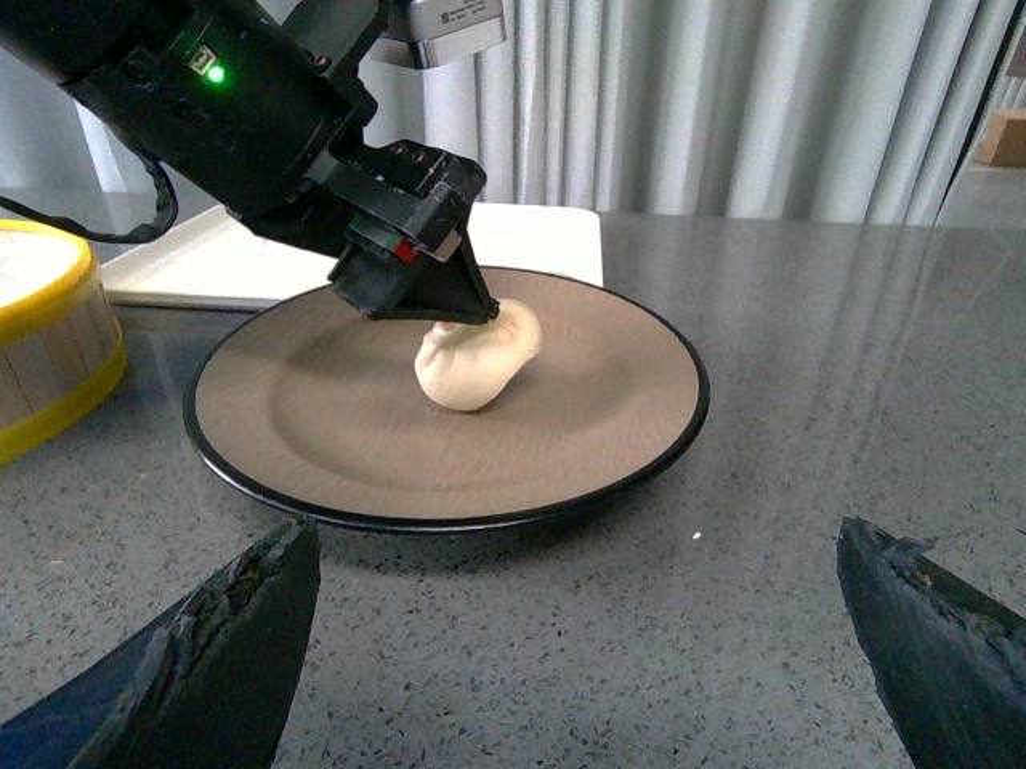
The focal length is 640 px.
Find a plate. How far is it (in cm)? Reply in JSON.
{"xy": [308, 409], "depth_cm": 28.7}
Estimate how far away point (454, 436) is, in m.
0.28
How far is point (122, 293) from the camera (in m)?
0.45
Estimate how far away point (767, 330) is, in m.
0.44
